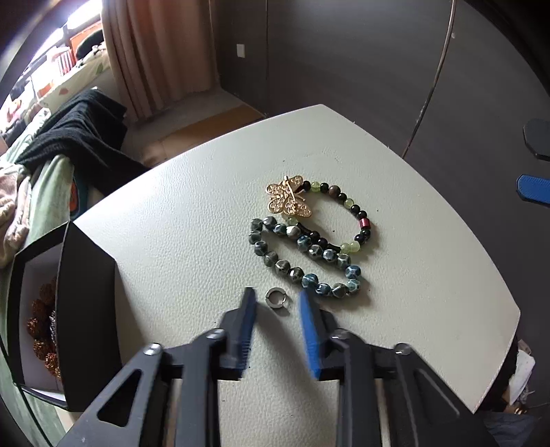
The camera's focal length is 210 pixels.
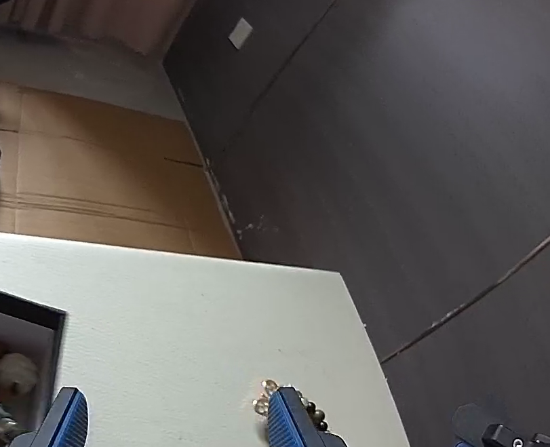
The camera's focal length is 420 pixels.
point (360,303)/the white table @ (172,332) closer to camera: The white table @ (172,332)
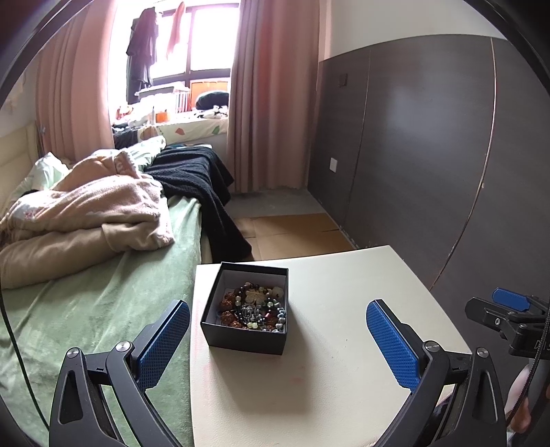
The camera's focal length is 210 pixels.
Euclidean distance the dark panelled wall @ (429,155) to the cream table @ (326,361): 0.791 m
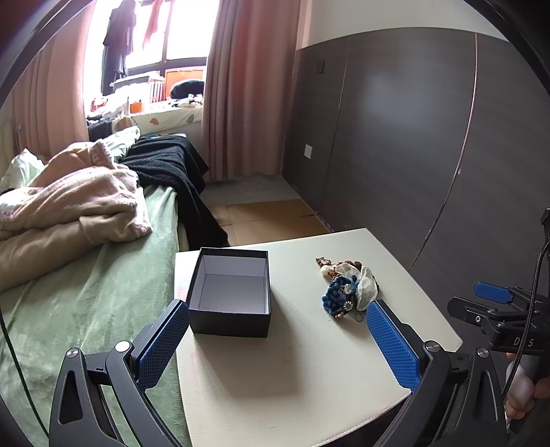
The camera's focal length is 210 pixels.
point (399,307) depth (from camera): 0.316 m
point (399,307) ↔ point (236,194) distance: 1.405 m
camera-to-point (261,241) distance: 1.134 m
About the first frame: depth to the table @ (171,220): 0.156 m
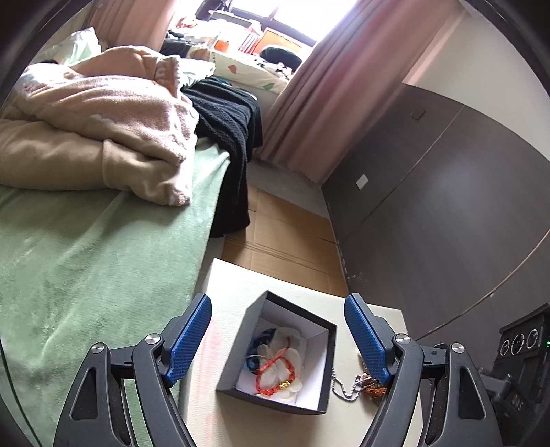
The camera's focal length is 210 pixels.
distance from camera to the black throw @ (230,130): 0.524 m
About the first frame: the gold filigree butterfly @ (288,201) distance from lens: 0.150 m
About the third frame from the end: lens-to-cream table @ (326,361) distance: 0.248 m
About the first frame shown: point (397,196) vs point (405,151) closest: Point (397,196)
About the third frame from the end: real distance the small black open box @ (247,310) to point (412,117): 0.921 m
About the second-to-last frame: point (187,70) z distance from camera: 1.578 m
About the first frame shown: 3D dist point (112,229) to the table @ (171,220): 0.066 m
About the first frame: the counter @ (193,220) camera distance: 0.155 m
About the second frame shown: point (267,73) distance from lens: 1.107 m
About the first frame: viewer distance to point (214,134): 0.943 m
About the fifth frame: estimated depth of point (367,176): 1.239 m
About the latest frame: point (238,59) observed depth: 1.091 m
